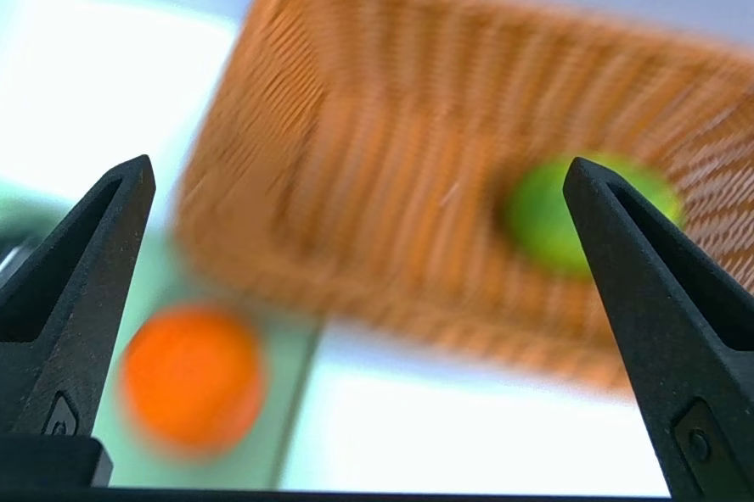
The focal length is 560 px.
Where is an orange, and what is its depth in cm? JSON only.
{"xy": [190, 384], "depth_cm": 25.1}
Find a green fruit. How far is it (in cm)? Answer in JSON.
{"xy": [537, 212], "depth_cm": 29.3}
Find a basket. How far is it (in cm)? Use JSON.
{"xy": [409, 87], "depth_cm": 36.8}
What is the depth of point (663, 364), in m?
0.09
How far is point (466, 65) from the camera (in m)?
0.34
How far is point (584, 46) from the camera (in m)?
0.31
